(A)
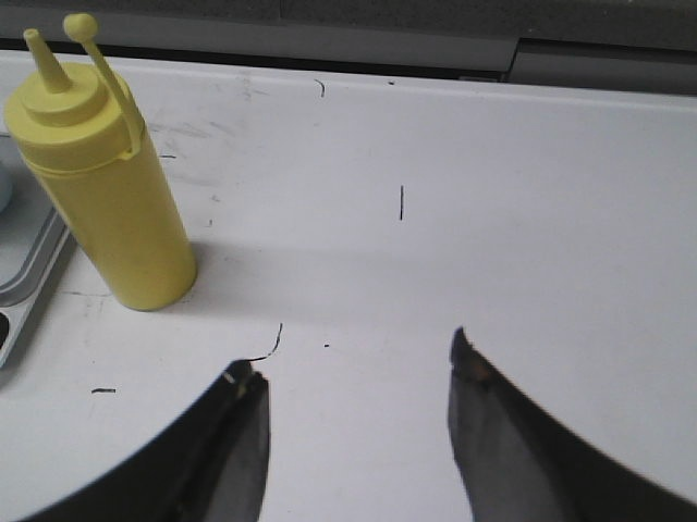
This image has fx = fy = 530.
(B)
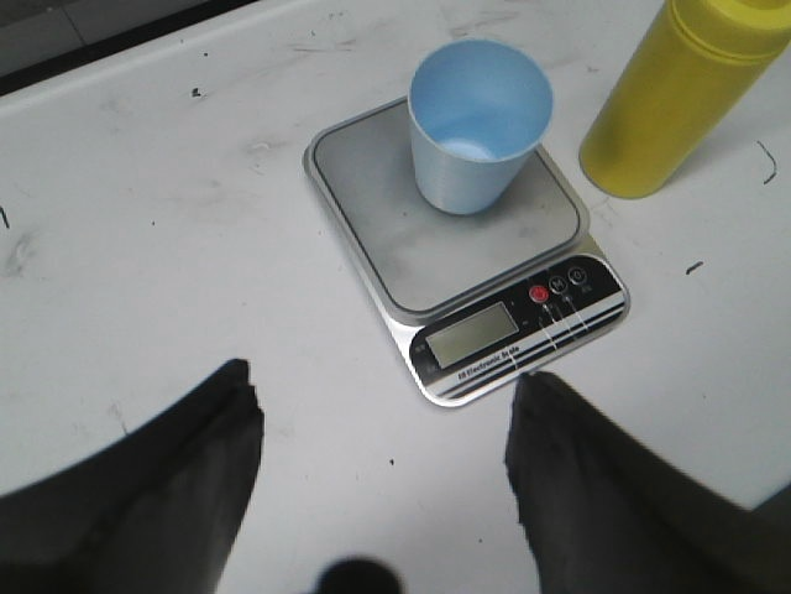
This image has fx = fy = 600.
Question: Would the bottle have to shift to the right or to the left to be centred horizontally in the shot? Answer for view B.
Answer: left

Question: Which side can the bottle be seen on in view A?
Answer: left

